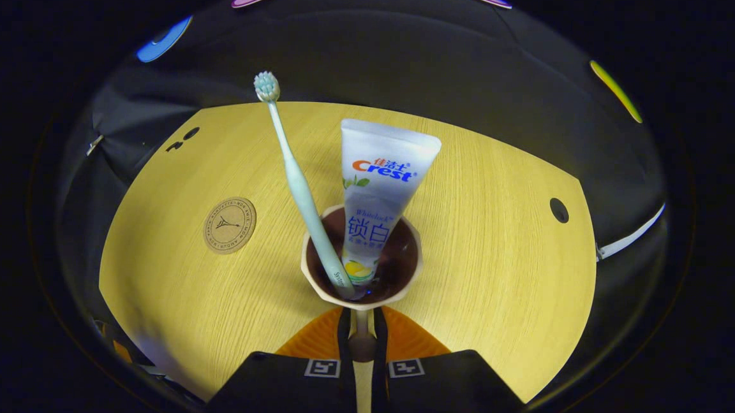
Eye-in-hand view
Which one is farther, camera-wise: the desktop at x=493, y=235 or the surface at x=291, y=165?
The more distant is the desktop at x=493, y=235.
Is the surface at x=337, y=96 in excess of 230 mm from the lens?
Yes
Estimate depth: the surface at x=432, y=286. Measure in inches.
About 8.2 in from the camera.
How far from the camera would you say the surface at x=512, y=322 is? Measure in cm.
The surface at x=512, y=322 sits about 17.3 cm away.
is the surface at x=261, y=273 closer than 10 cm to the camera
No
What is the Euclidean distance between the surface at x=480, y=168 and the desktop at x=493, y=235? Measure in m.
About 0.141 m apart.
